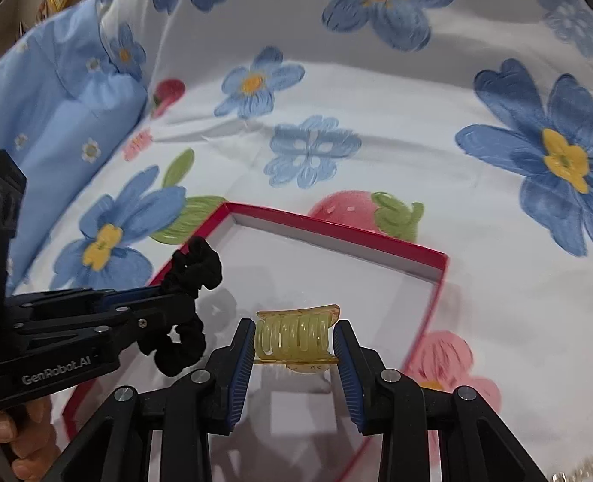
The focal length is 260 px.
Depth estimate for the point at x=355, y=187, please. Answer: 23.0 cm
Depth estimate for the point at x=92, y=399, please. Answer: 15.8 cm
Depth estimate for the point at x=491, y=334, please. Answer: 12.5 cm
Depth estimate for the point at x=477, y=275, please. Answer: 15.0 cm
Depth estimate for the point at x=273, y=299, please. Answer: 19.3 cm
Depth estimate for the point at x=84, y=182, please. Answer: 41.7 cm
